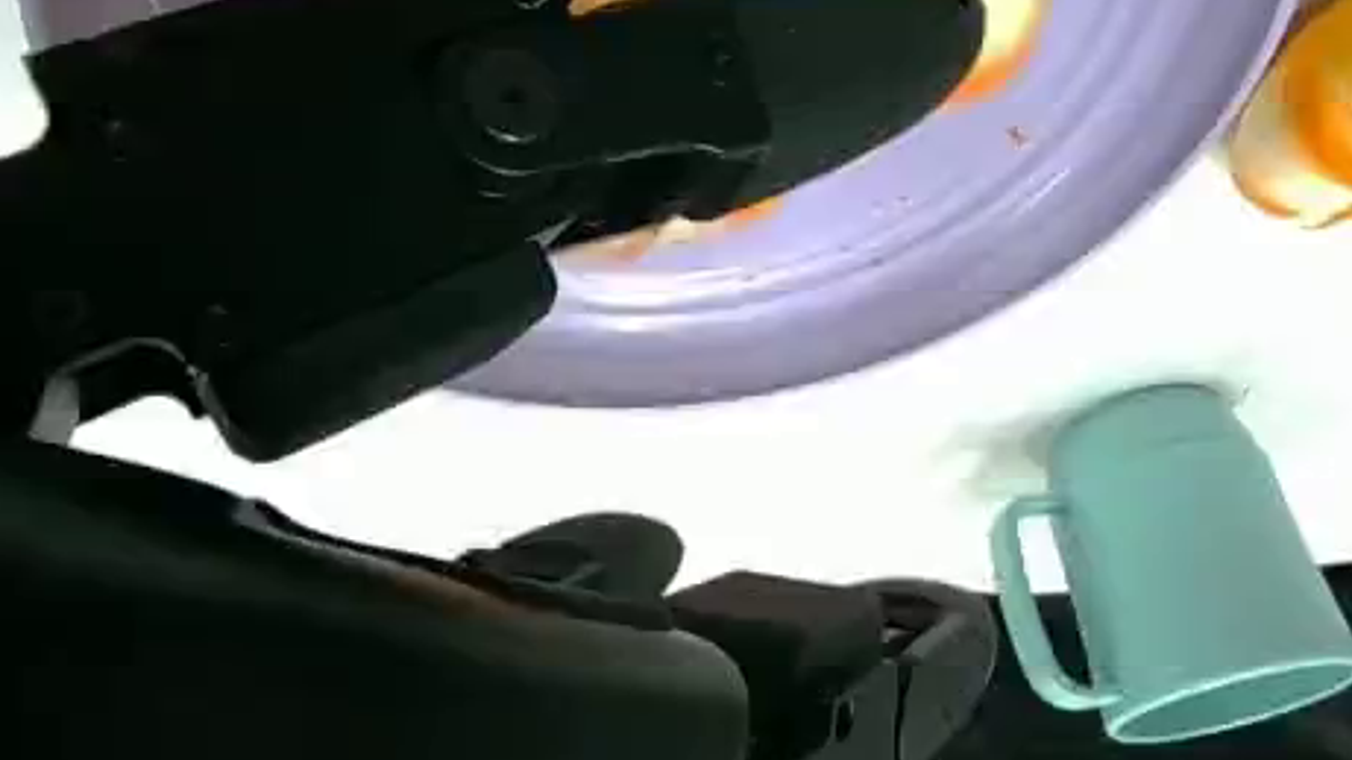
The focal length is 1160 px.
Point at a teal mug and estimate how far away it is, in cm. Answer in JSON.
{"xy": [1212, 626], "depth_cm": 32.3}
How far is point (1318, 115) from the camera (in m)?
0.223
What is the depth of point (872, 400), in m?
0.340
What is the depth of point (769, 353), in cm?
26.7
